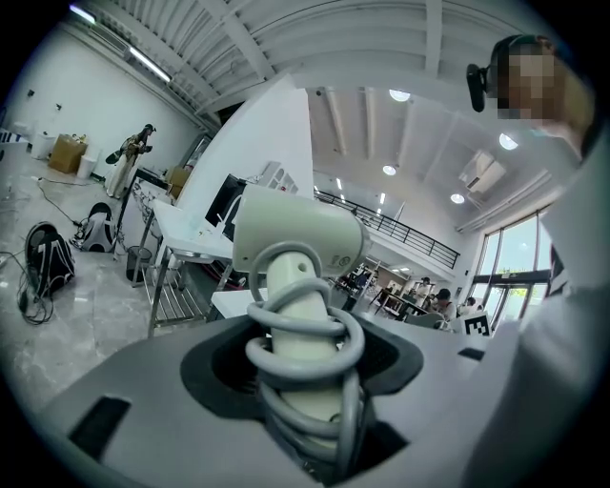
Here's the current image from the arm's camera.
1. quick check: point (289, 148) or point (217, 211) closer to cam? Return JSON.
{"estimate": "point (217, 211)"}
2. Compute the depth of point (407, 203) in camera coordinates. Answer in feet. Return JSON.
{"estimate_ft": 20.7}
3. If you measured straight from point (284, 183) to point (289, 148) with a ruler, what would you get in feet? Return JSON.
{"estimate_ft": 2.7}
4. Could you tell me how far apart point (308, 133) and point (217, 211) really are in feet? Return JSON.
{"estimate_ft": 10.2}
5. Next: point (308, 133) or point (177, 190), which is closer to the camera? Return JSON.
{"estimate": "point (177, 190)"}
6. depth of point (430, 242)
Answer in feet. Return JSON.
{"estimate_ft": 17.0}
